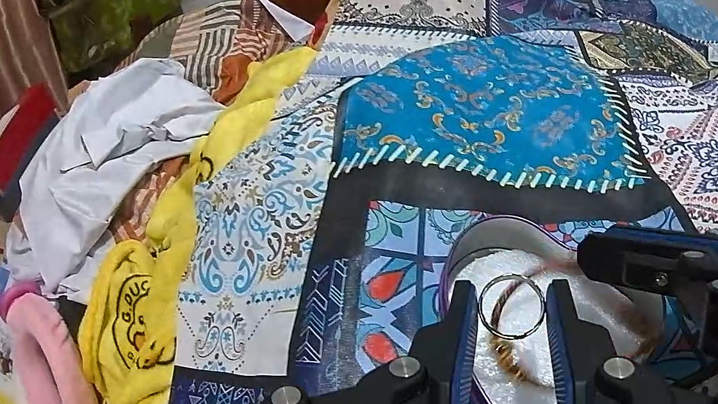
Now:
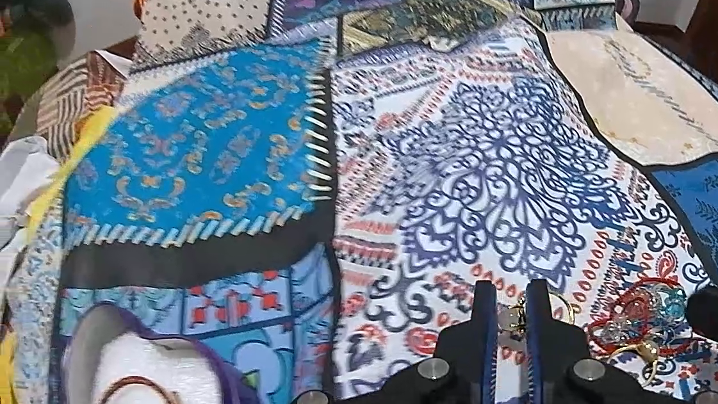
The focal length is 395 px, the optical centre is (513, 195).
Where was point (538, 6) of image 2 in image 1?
[712, 59]
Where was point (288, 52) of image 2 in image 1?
[541, 51]
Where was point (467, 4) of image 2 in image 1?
[672, 48]
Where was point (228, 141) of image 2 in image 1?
[549, 112]
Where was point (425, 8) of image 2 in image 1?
[646, 44]
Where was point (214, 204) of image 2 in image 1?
[545, 161]
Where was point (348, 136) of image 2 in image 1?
[645, 135]
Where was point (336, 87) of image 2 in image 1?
[627, 95]
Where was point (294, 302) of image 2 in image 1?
hidden
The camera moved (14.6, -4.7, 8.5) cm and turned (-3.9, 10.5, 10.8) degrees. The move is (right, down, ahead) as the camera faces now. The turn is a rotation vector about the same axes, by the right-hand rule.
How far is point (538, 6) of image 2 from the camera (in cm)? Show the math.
Same point in image 1: (712, 59)
Lens distortion: too large to triangulate
Estimated depth ~ 55.2 cm
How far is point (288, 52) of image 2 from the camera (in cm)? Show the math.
Same point in image 1: (541, 51)
Lens distortion: too large to triangulate
Estimated depth ~ 32.7 cm
